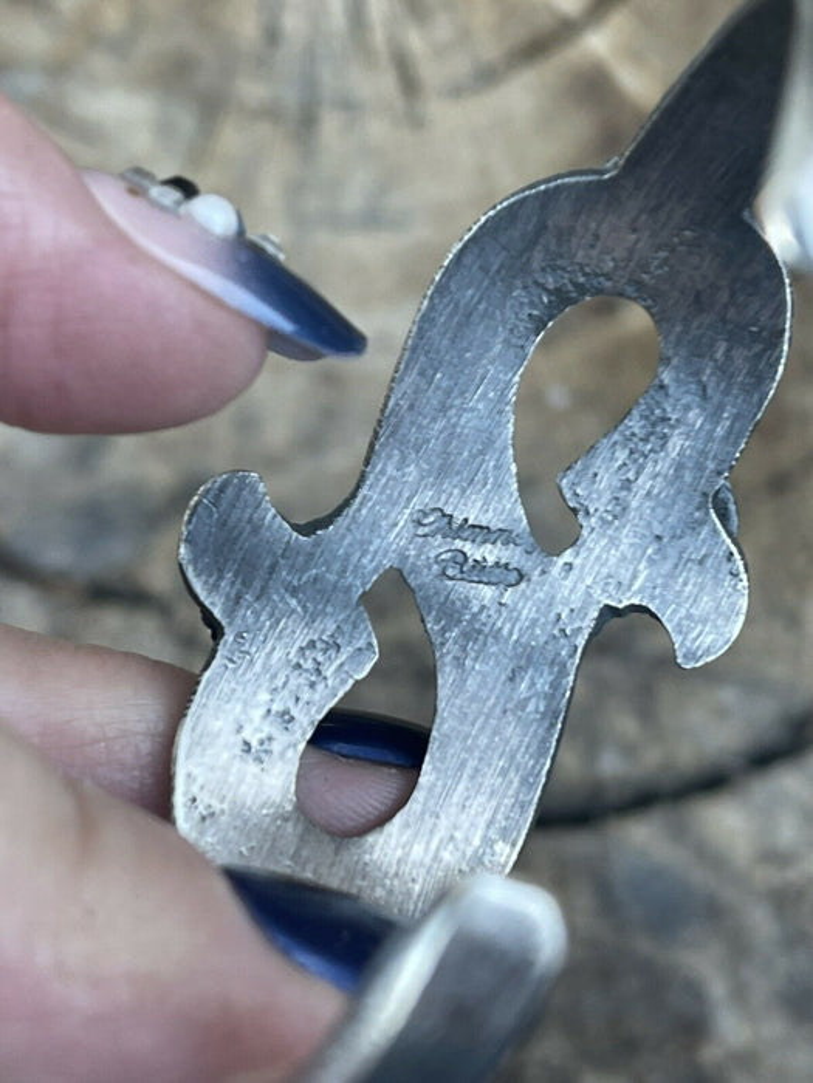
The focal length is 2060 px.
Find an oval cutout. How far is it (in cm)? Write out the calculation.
Location: (383, 700)
Endpoints: (339, 836), (411, 591)
Span in the image = sqrt((411 - 339)**2 + (836 - 591)**2) = 255 px
Real span ~ 1.6 cm
Distance = focal length * real span / span in the image = 2060 * 1.6 / 255 = 12.9 cm
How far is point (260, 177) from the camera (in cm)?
14.5
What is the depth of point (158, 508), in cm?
13.8
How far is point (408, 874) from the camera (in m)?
0.10
